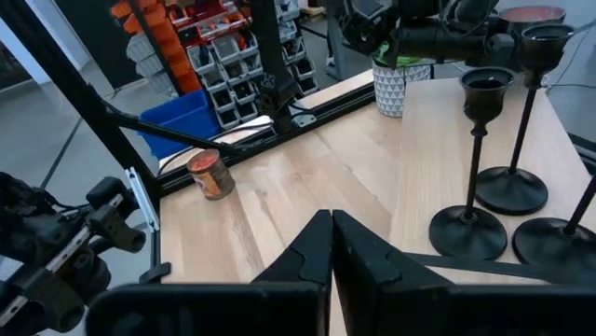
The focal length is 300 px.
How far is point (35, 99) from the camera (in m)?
5.192
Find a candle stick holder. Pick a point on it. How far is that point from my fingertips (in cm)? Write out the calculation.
Where the fingertips would meet: pixel (329, 221), depth ≈ 10.9 cm
Candle stick holder: pixel (512, 191), depth ≈ 30.9 cm
Ahead = object depth − fingertip depth = 30.9 − 10.9 = 20.0 cm
Right of the fingertips ≈ 20.9 cm
Down from the fingertips ≈ 0.4 cm
Straight-line distance = √(ahead² + right² + down²) = √(20.0² + 20.9² + 0.4²) = 28.9 cm
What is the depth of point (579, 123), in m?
1.684
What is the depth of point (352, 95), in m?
0.882
